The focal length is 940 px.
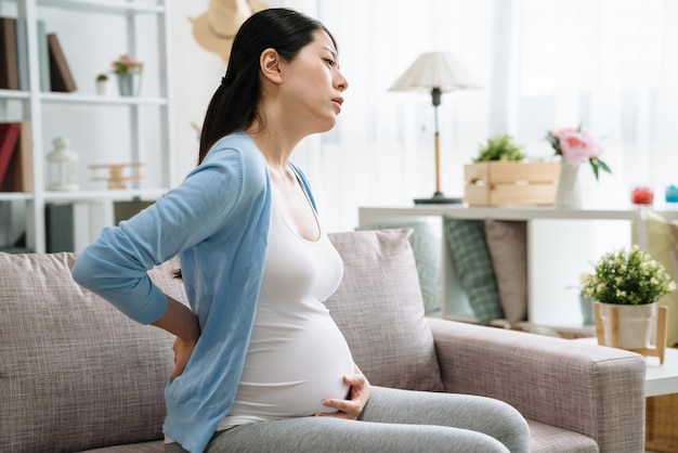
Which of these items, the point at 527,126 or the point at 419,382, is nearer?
the point at 419,382

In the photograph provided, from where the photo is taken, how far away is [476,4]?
414 cm

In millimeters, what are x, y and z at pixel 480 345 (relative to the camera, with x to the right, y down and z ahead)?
(309, 259, 2045)

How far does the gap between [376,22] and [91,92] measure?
1449mm

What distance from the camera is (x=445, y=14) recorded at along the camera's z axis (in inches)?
168

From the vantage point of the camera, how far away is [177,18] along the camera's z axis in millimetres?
4984

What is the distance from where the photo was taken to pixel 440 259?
3855mm

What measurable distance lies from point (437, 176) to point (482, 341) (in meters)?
1.87

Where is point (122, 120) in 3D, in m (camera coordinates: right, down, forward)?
(-1.10, -0.54, 4.79)

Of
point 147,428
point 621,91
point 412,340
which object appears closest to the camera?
point 147,428

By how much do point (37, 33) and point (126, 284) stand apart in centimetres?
295

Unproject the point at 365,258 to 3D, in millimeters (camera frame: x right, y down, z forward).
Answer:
(60, 72, 2113)

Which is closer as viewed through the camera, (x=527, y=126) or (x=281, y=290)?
(x=281, y=290)

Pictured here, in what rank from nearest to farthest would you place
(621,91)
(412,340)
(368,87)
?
(412,340)
(621,91)
(368,87)

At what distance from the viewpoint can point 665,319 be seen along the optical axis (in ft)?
7.60

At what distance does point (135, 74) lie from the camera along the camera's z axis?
14.1ft

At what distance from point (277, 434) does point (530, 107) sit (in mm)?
2908

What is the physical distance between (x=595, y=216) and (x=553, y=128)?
2.92 feet

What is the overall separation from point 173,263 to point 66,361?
1.10 ft

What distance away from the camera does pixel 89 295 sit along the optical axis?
175 centimetres

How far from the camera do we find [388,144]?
459 cm

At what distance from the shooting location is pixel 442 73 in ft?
12.2

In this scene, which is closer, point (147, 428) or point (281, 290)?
point (281, 290)
